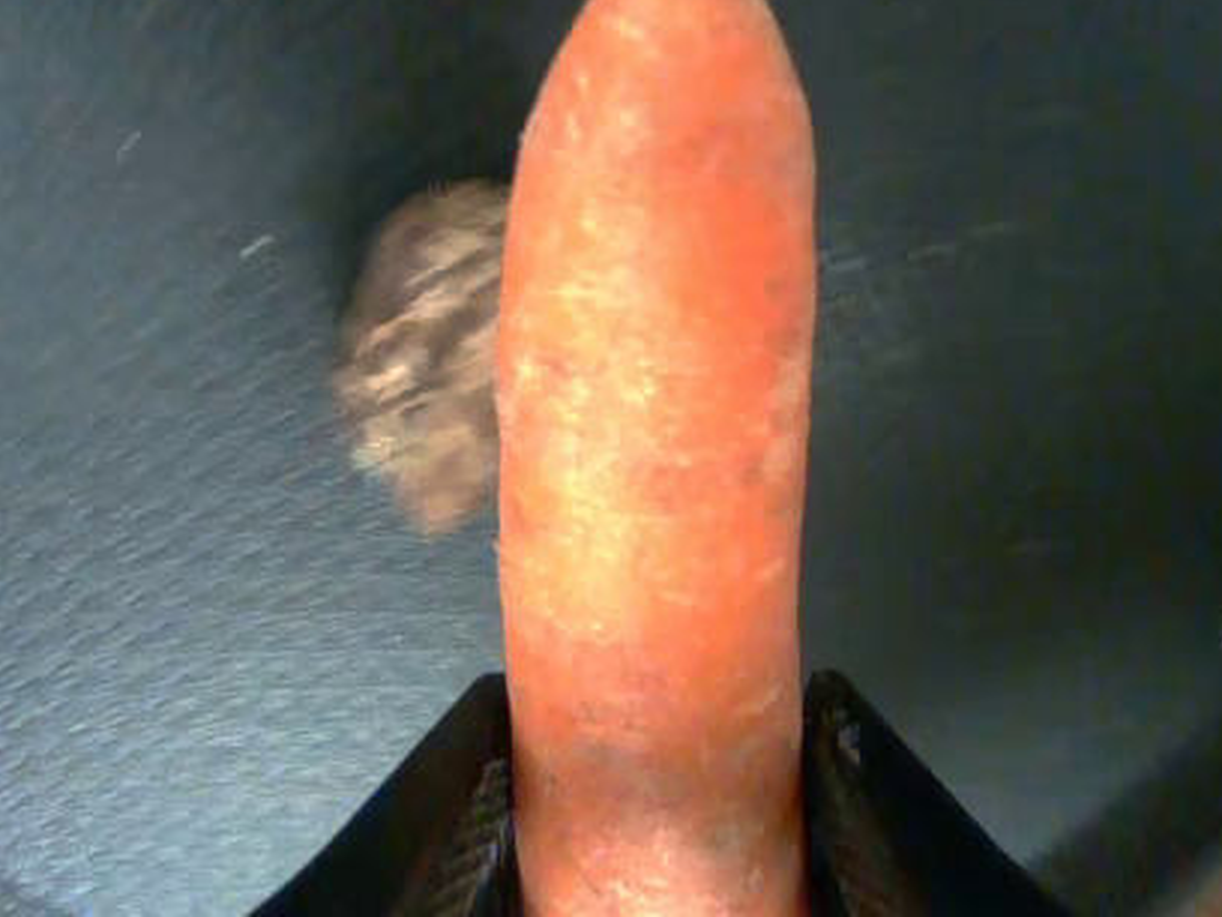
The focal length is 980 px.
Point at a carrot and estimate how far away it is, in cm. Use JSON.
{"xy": [657, 268], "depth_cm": 7.1}
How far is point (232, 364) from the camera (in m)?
0.136
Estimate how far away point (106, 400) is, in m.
0.132
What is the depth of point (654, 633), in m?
0.075
